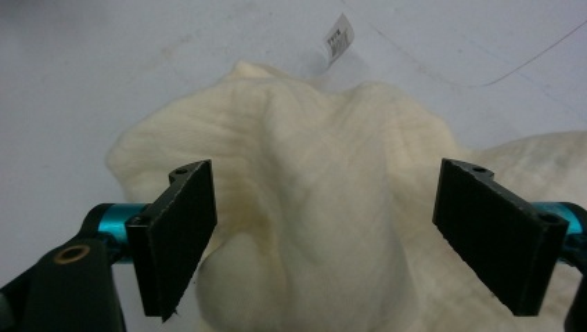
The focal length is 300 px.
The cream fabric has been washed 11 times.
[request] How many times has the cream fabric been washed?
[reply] 11 times
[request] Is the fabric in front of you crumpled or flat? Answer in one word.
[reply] Crumpled
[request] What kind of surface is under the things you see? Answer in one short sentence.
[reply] They are on a plain, pale, smooth surface.
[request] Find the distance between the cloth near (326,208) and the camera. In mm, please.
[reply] Around 82 mm.
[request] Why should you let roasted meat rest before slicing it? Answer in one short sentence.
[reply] Resting helps the meat keep its juices when it is cut.
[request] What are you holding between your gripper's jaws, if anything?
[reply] Nothing, the jaws are open
